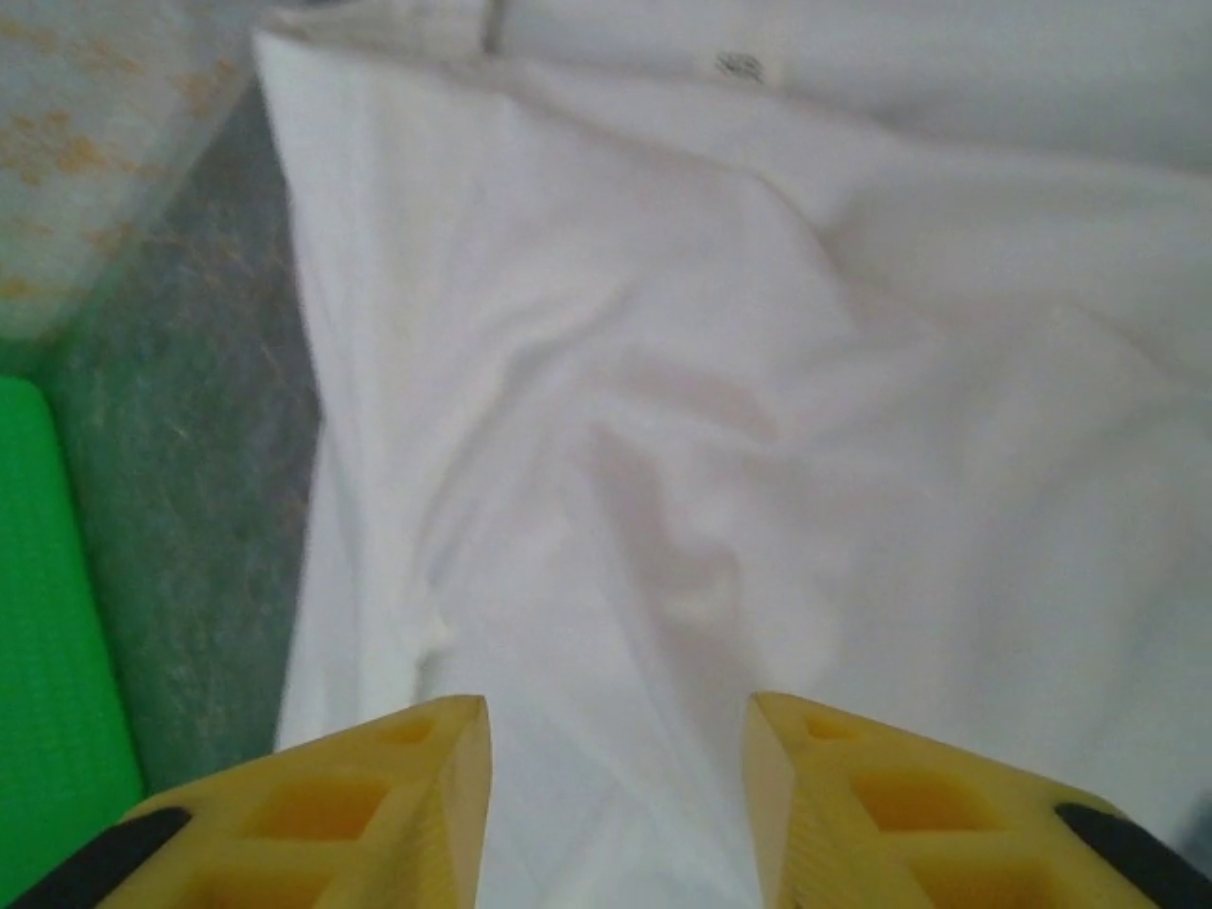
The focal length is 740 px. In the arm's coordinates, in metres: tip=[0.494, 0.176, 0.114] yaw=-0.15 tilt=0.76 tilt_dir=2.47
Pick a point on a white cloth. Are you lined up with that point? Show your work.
White cloth: pixel (730, 389)
Spot straight below the gripper: (881, 571)
Gap right in the image ≈ -0.038 m
Gap up in the image ≈ 0.040 m
Image right, in the arm's axes = (cos(yaw), sin(yaw)) = (cos(-0.15), sin(-0.15)) = (0.989, -0.149)
Image up, in the arm's axes = (-sin(yaw), cos(yaw)) = (0.149, 0.989)
Move = gap right × image right + gap up × image up = -0.038 × (0.989, -0.149) + 0.040 × (0.149, 0.989) = (-0.032, 0.045) m
Goal = tip + move = (0.494, 0.176) + (-0.032, 0.045) = (0.462, 0.221) m
Distance to move = √((-0.032)² + 0.045²) = 0.055 m
Lined up (within 0.02 m)? 0.055 ≥ 0.02, so no
